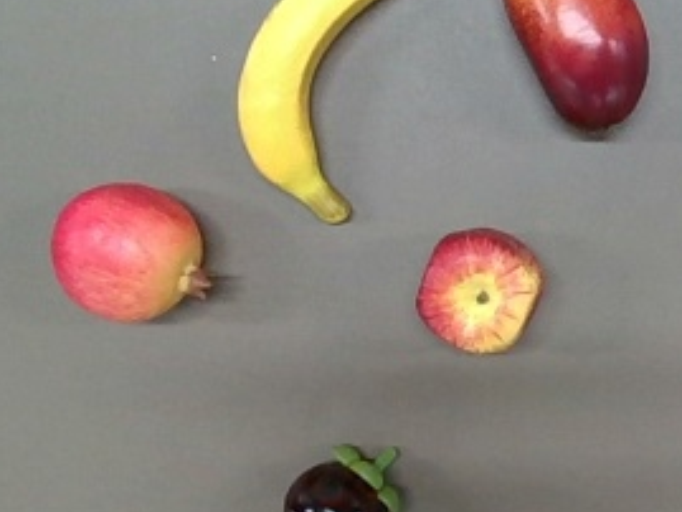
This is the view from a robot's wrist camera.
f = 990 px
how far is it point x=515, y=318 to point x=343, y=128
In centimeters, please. 15.5cm
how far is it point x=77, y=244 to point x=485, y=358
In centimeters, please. 23.6cm
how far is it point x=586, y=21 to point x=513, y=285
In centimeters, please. 14.2cm
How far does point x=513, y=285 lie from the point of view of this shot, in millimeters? 517mm
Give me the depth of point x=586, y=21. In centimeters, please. 49.6cm
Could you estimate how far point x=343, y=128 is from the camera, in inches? 23.0in
